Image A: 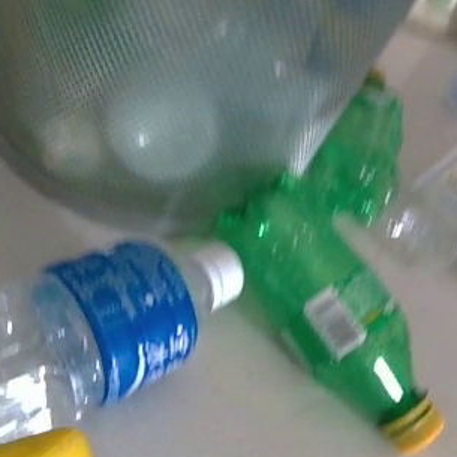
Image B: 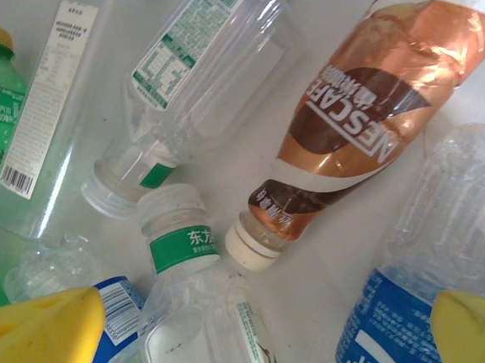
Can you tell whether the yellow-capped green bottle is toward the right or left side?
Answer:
left
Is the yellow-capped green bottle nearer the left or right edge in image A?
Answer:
right
